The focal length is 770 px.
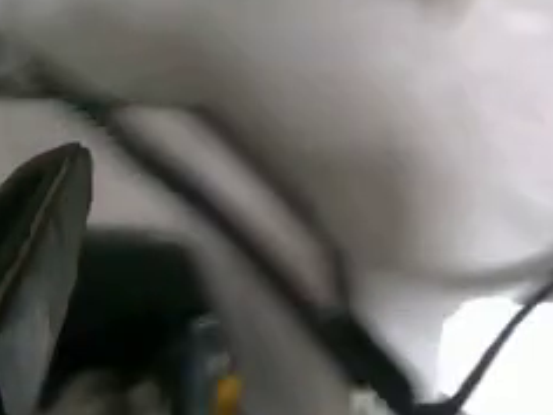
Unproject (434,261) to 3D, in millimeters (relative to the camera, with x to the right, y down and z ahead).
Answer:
(171, 58, 815)

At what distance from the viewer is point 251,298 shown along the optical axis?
1.845ft

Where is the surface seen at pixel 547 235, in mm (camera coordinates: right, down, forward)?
(286, 30, 789)

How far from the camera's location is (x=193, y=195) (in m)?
0.568

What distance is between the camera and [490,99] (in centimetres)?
75.8

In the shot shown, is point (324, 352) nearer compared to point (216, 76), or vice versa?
point (324, 352)

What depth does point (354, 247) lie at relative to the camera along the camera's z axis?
2.684 ft

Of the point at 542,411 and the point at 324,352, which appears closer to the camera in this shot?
the point at 324,352

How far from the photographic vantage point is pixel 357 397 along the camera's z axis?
587mm

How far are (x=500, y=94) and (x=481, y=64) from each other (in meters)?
0.036

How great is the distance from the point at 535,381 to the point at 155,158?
1.599ft

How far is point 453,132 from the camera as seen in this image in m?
0.770

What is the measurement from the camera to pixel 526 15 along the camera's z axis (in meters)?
0.742

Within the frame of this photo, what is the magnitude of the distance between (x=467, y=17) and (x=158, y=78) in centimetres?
32.4

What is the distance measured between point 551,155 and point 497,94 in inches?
3.37

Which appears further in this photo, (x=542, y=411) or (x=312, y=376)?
(x=542, y=411)

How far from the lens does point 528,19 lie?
0.742 m

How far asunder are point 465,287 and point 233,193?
34.3 cm

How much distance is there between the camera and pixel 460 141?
0.771m

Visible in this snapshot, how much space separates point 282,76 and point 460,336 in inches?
13.20

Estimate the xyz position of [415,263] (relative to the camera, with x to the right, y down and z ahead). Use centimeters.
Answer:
(15.1, 6.1, 81.5)
